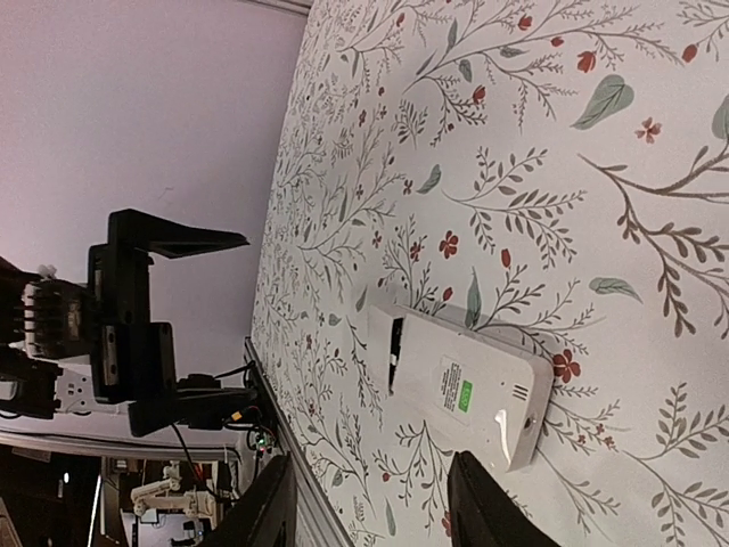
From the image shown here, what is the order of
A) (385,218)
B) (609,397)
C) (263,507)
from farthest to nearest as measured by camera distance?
(385,218) > (609,397) > (263,507)

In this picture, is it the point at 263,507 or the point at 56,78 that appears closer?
the point at 263,507

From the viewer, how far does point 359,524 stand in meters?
0.287

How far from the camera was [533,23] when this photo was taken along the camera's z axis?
0.556ft

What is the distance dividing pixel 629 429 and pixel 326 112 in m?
0.464

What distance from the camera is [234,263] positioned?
770 millimetres

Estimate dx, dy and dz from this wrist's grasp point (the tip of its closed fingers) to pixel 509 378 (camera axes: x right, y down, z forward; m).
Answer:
(0.059, -0.008, 0.060)

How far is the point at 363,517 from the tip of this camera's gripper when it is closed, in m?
0.244

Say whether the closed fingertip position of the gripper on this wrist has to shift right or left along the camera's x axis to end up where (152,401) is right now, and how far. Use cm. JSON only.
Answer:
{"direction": "left", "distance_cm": 12.8}

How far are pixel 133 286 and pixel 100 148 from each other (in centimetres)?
58.7

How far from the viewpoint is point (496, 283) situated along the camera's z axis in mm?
190

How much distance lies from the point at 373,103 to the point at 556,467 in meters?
0.326

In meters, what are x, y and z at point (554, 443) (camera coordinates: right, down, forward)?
(0.082, 0.075, 0.144)

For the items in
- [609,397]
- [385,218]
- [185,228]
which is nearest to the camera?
[609,397]

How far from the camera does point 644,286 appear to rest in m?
0.118

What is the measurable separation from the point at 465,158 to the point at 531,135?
0.052 meters

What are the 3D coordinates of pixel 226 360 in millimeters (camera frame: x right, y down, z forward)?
(-309, 195, 806)

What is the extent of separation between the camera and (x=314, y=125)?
0.504 meters

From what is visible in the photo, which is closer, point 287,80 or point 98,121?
point 98,121

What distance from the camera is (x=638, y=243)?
12.1 centimetres

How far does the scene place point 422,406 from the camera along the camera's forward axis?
0.206 metres

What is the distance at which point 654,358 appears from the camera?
0.363 feet

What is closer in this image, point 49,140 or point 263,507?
point 263,507

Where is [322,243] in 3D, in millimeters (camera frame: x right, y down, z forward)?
(-48, -31, 425)

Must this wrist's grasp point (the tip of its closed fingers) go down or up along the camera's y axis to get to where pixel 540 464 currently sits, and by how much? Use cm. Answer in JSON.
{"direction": "down", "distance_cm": 3.4}

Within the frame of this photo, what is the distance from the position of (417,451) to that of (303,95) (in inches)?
22.13
